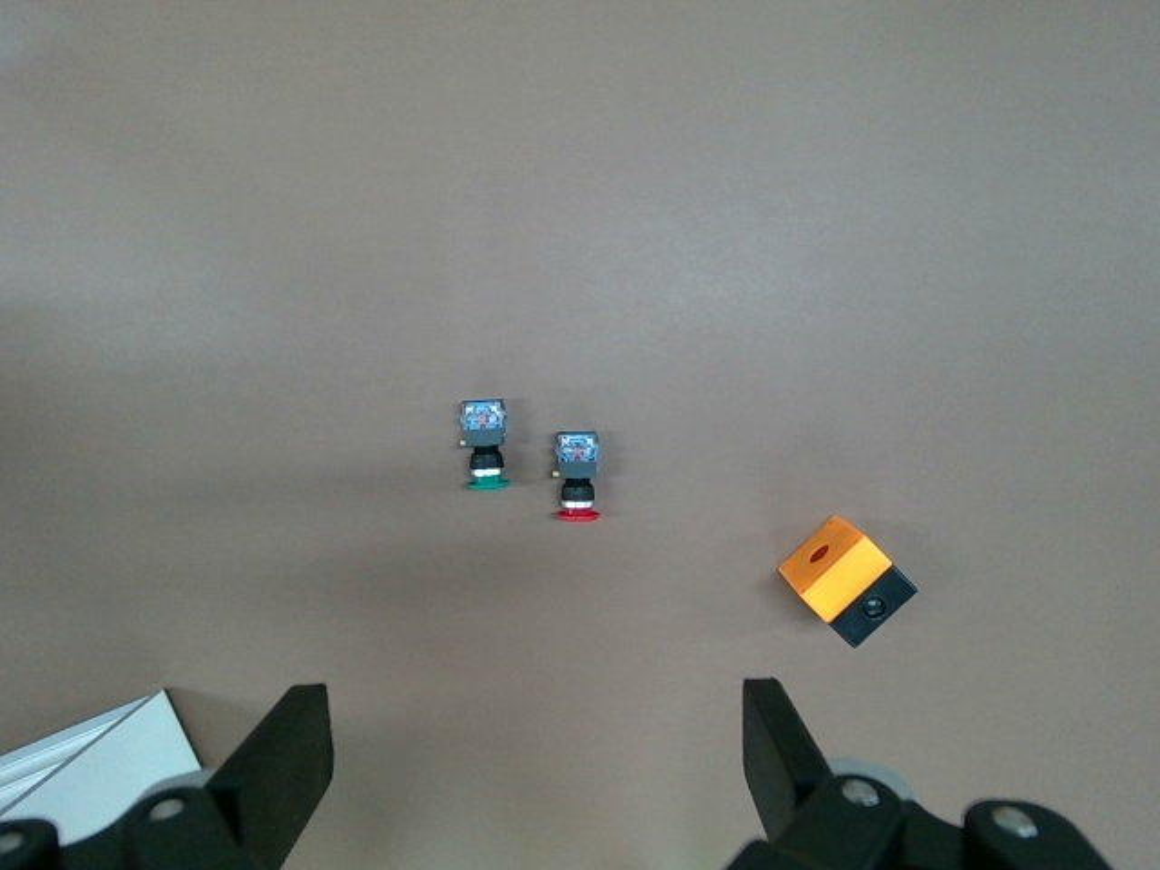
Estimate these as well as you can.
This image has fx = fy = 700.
* **estimated width of the tiny yellow-capped push button:** 9 centimeters.
